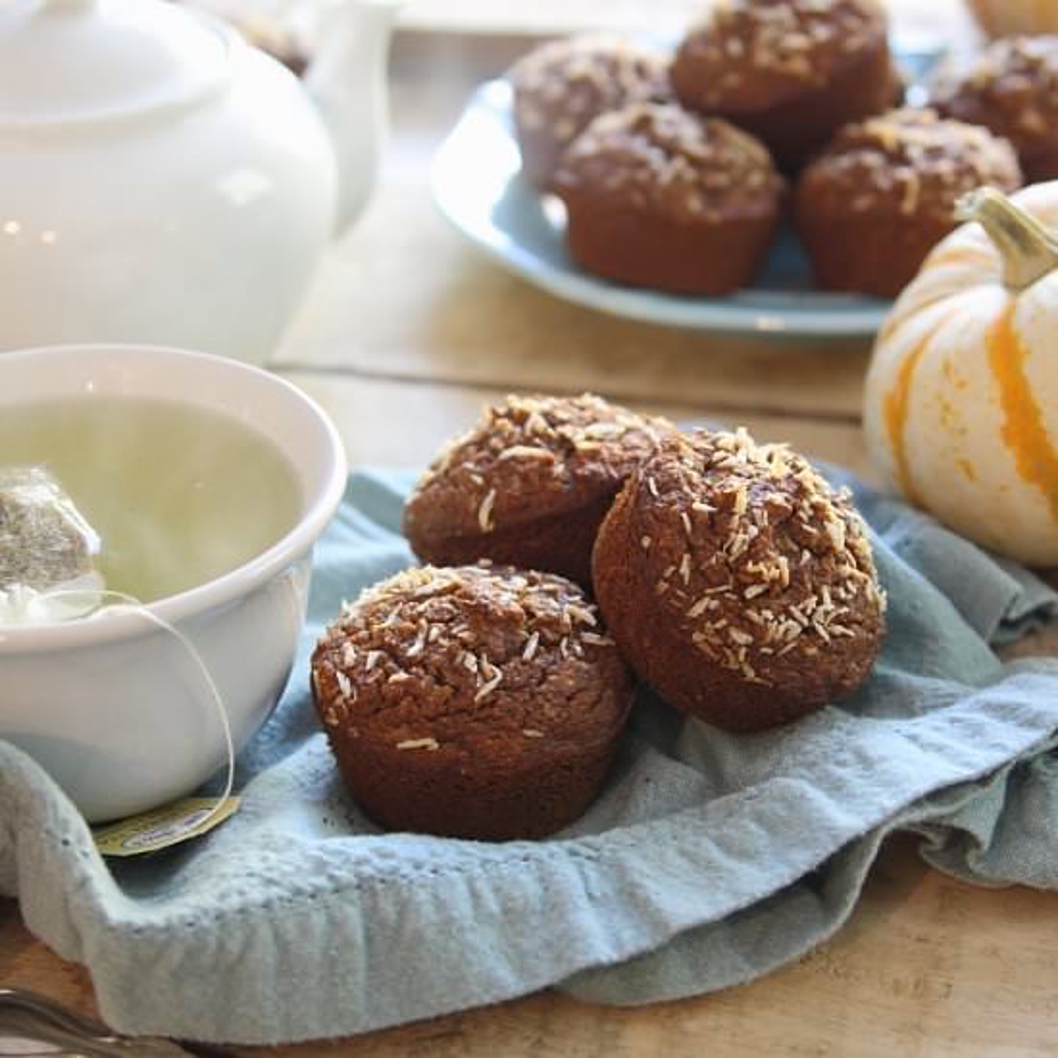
the paper tea bag tag seen at (164, 826) camera depth (mm) ... 543
the muffin seen at (470, 701) camera depth (mm) ... 536
the blue plate camera depth (mm) ... 808
pixel (456, 535) camera depth (mm) ... 597
